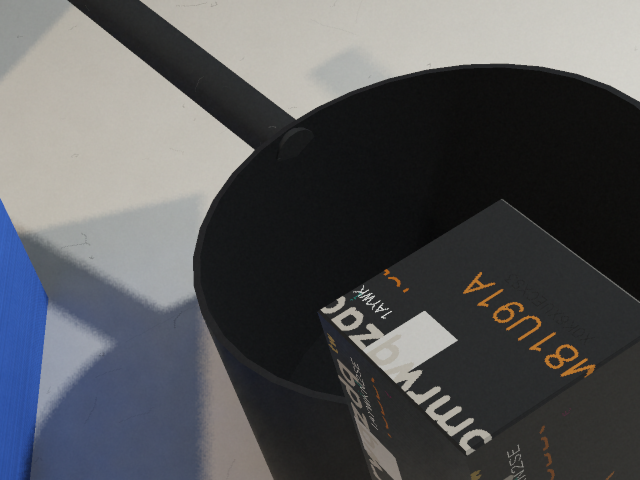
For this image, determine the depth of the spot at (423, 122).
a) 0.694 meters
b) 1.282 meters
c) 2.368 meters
a)
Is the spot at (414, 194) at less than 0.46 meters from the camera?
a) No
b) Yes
a)
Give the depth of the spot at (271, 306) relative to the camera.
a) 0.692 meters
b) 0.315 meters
a)
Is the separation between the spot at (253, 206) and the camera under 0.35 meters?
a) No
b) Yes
a)
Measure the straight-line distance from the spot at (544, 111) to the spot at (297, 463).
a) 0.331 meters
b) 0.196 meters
b)
